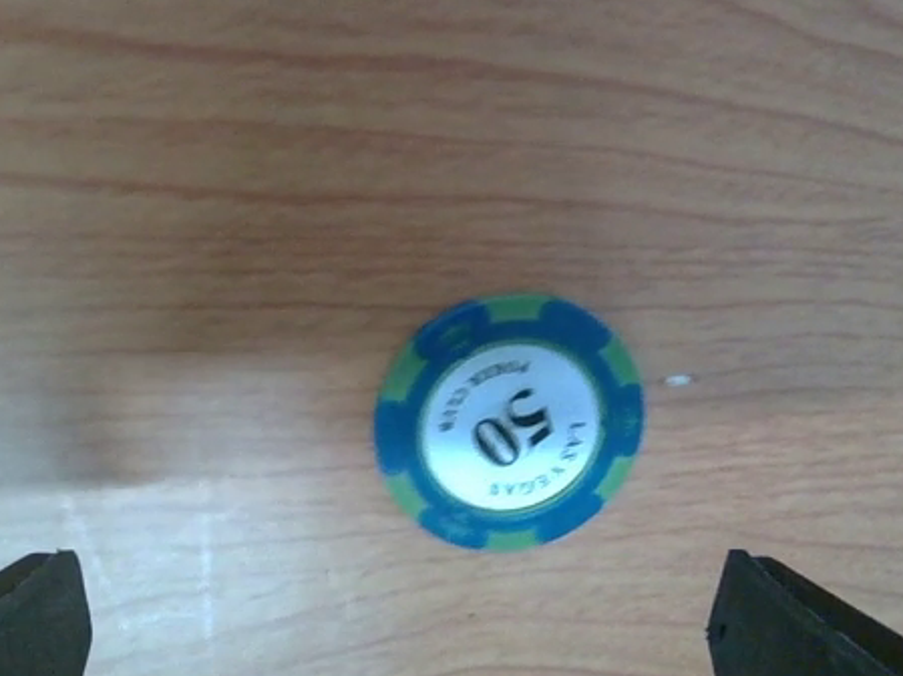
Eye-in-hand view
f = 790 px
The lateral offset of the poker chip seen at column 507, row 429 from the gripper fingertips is 0.6 inches to the right.
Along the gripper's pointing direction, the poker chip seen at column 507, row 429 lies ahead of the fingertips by 1.0 inches.
